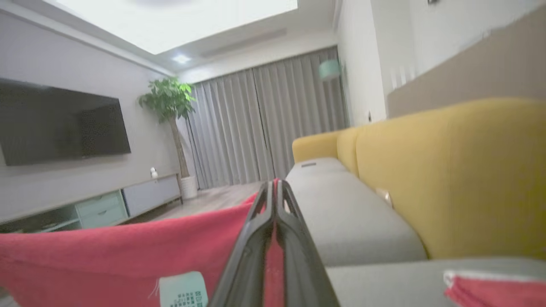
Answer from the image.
which farther pixel [462, 279] vs pixel [79, 130] - pixel [79, 130]
which farther pixel [480, 67] vs pixel [244, 186] - pixel [244, 186]
which farther pixel [125, 214] vs pixel [206, 160] - pixel [206, 160]
camera depth of pixel [245, 82] - 3.86 m
3D dist pixel [244, 186] to pixel [480, 67] - 3.43 m
true distance pixel [206, 160] to pixel [245, 82] - 1.67 m
